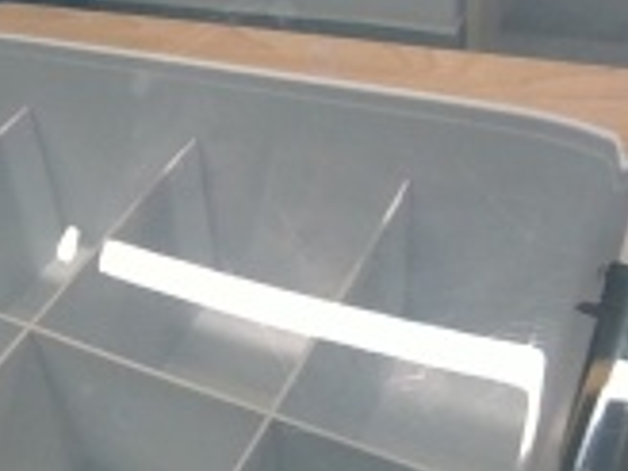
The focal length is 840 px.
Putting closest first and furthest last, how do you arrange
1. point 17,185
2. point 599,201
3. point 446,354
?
point 599,201, point 446,354, point 17,185

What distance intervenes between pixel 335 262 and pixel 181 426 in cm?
7.6

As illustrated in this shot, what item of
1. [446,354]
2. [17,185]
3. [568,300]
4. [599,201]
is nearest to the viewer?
[599,201]

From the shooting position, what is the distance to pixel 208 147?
0.232 m

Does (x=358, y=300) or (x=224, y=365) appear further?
(x=224, y=365)

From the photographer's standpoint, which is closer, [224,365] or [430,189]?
[430,189]

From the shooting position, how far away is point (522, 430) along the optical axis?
0.215 m

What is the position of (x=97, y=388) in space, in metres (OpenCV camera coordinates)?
(-0.049, 0.035, 0.182)

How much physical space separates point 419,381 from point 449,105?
0.075 metres

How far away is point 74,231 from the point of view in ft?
0.905

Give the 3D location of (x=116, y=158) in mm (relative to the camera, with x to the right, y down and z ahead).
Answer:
(-61, -23, 249)

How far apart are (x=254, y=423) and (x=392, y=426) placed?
66 mm

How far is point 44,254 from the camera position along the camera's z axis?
0.893ft

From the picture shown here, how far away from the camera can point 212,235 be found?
247 mm

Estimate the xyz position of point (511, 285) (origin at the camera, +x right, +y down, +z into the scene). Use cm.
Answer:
(4.7, 1.2, 21.3)

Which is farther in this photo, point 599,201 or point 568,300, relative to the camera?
point 568,300

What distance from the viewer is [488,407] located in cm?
22.0

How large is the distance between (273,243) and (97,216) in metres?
0.065

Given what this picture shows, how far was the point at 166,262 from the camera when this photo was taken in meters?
0.227

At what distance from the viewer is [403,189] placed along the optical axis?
0.205 m

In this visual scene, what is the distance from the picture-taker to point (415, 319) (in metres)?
0.231

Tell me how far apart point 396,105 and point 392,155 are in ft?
0.044

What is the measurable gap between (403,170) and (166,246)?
6.7cm
